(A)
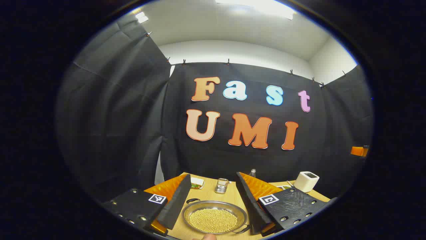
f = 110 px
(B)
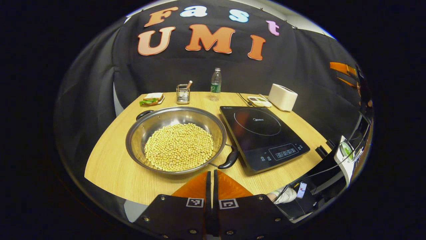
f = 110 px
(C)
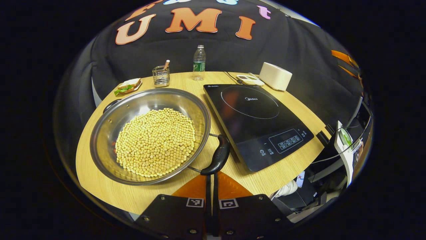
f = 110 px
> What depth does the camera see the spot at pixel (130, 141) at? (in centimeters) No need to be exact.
19 centimeters
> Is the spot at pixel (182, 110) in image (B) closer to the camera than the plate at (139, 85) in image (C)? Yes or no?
yes
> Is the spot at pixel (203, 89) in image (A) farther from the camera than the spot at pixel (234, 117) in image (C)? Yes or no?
yes
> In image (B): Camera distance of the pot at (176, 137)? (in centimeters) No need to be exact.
32 centimeters
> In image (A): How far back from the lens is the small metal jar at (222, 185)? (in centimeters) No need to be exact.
62 centimeters
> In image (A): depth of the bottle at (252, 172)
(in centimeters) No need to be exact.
63 centimeters
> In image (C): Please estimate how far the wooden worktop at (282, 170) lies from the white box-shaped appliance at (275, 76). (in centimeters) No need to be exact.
61 centimeters
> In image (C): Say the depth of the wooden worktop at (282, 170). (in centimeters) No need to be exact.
19 centimeters
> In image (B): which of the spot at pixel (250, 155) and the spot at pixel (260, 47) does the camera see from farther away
the spot at pixel (260, 47)
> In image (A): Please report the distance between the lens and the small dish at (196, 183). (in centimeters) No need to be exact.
64 centimeters
